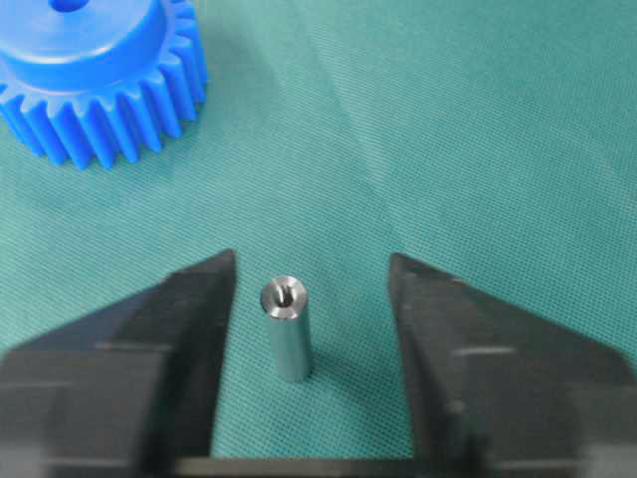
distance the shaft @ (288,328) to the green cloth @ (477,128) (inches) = 4.9
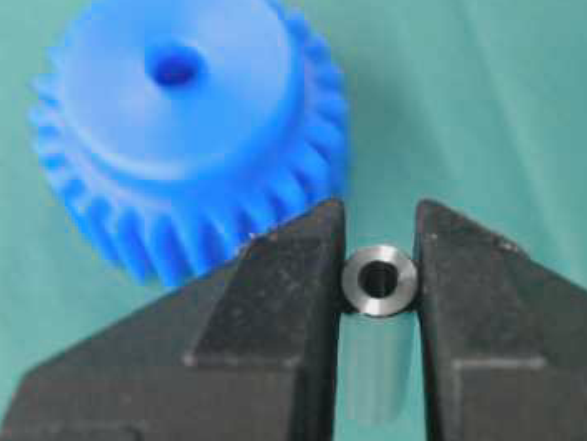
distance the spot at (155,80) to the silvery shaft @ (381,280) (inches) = 5.4
